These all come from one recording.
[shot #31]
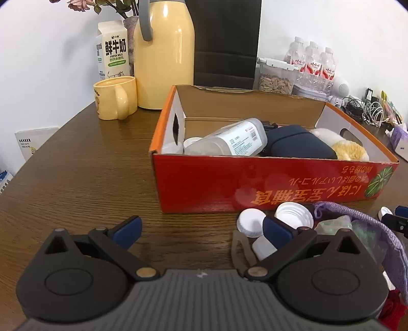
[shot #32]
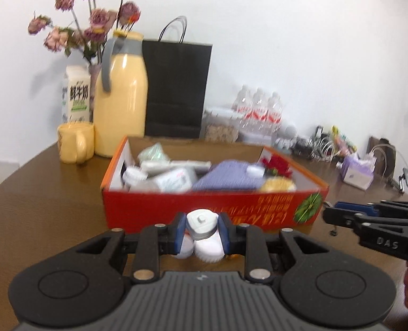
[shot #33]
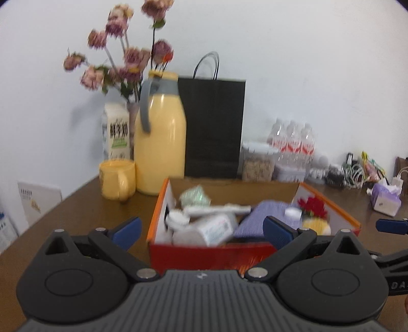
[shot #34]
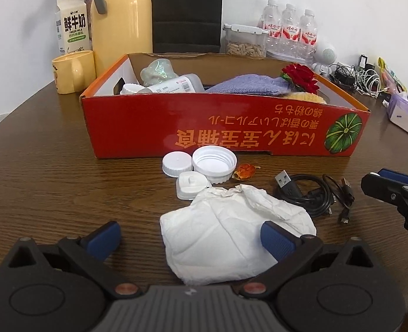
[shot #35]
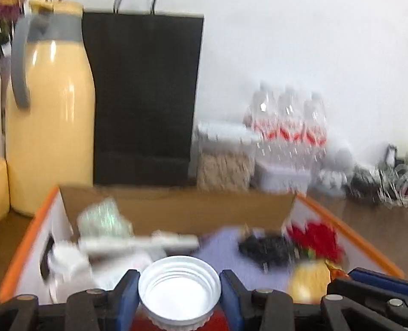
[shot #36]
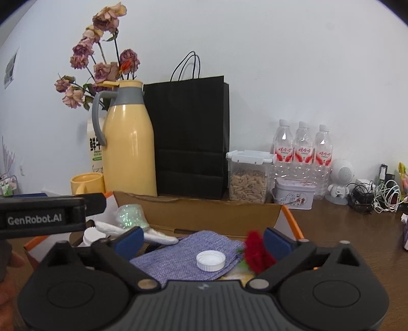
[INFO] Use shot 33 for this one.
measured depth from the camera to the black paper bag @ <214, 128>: 58.2 centimeters.
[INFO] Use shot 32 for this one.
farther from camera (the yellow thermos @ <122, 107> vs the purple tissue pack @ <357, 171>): The purple tissue pack.
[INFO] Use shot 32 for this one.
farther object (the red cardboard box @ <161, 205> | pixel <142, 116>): Pixel <142, 116>.
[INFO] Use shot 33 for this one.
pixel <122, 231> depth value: 10.7 centimeters.
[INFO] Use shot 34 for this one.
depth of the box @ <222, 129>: 20.9 centimeters.
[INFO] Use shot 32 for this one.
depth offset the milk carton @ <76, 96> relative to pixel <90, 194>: 15.8 centimeters.
